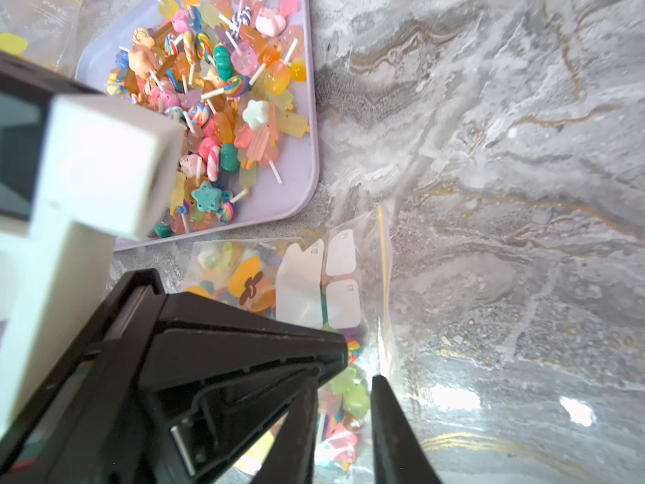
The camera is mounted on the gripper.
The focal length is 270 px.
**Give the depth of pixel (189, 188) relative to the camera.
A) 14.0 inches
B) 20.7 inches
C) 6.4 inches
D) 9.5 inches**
D)

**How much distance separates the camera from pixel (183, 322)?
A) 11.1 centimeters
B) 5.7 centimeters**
A)

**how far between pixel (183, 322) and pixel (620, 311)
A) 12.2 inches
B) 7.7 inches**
B)

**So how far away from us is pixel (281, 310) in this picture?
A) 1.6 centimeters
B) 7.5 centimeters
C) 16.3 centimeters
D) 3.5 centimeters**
C)

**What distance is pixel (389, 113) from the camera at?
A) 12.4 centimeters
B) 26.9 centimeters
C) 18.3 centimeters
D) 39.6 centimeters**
C)

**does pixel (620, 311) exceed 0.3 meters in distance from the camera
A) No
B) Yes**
A)

